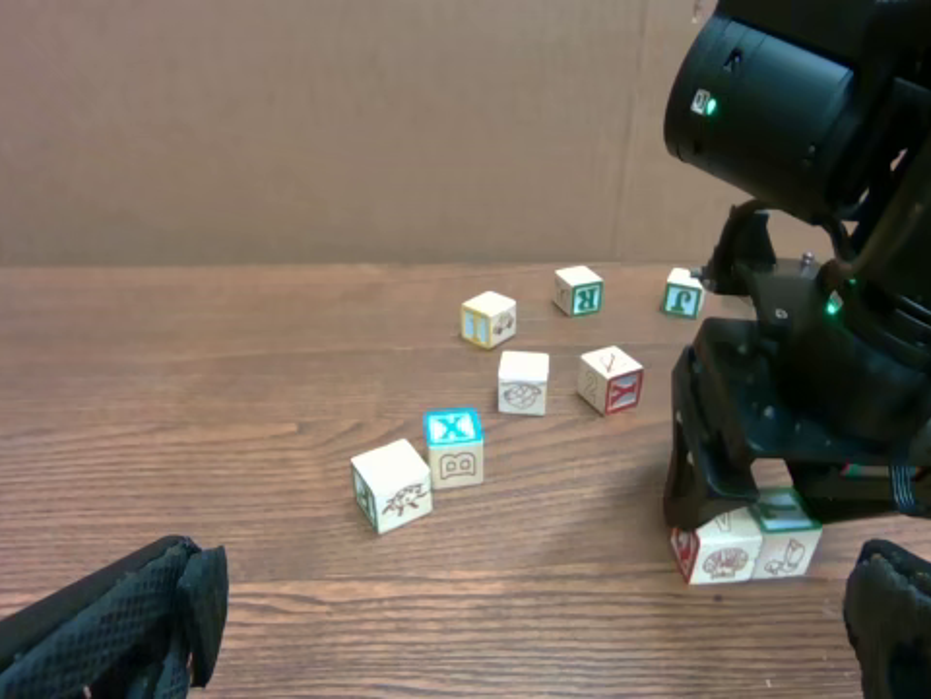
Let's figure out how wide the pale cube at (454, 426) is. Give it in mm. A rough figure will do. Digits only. 30
